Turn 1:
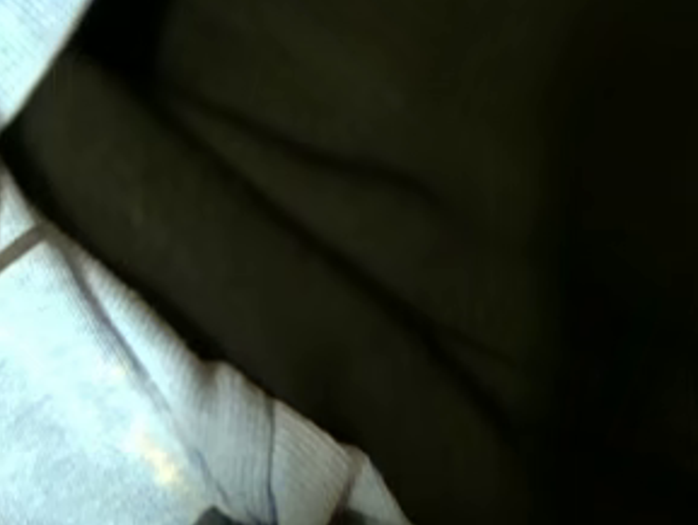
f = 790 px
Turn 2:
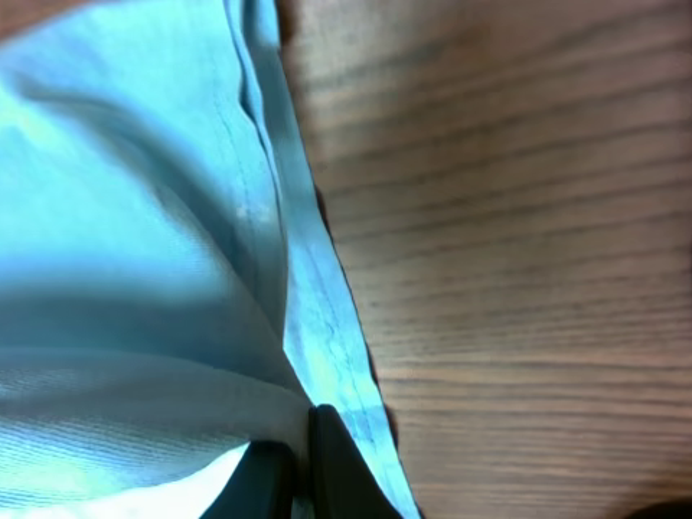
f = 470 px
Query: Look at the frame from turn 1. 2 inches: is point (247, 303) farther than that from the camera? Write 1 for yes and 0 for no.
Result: 1
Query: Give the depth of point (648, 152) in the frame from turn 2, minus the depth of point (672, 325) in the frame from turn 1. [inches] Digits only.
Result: 2.2
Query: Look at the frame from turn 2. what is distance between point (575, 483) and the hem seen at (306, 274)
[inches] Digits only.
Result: 6.3
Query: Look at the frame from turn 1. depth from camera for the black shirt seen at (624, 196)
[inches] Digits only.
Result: 3.6
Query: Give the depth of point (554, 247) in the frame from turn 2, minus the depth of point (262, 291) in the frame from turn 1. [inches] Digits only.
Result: 3.1
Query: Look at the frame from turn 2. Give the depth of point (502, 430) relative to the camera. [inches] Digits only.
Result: 8.3
